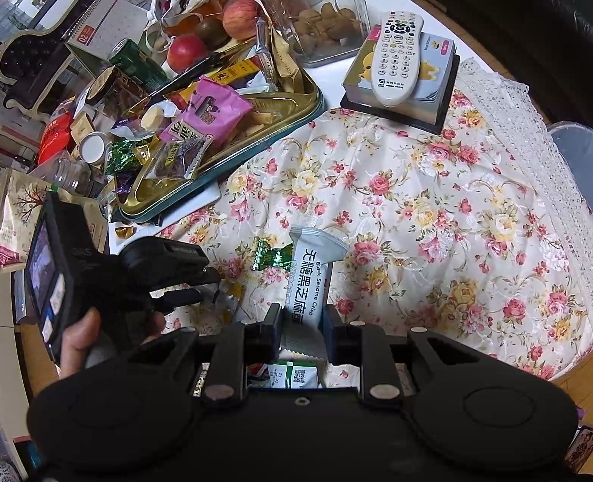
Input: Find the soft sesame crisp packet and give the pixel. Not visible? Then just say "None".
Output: x=310, y=274
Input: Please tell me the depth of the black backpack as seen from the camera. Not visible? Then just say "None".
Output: None
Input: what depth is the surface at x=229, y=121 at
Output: ~0.292 m
